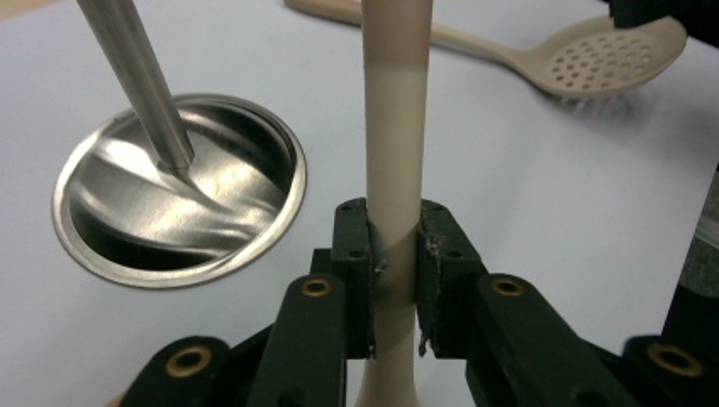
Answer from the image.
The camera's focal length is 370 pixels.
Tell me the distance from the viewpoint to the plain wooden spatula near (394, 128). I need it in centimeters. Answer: Roughly 7.1 centimeters.
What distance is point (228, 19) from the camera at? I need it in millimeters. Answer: Somewhere near 336 millimeters.
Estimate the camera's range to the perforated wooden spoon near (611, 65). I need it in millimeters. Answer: Its depth is about 299 millimeters.
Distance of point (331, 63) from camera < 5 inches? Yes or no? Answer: No.
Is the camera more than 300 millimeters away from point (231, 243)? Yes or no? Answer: No.
